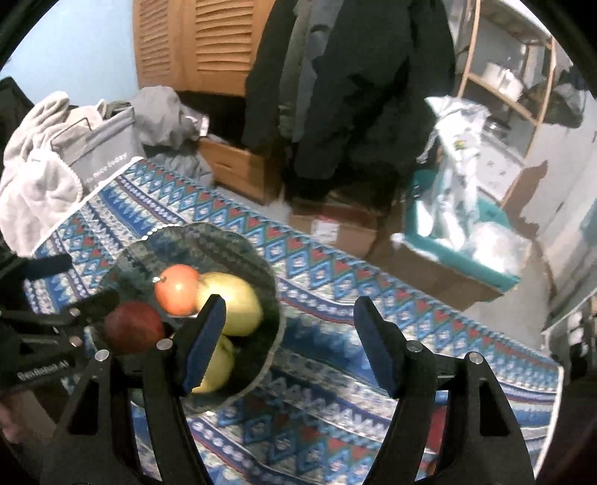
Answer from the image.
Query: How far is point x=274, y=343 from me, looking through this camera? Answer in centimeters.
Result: 20.4 cm
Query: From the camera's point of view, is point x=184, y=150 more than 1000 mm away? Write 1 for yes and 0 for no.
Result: 0
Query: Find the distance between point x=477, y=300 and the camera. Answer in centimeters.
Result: 43.3 cm
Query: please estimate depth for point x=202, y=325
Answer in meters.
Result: 0.086 m
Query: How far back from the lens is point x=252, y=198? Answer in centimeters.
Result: 88.6 cm
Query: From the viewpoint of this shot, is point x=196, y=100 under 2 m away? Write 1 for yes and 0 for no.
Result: 1
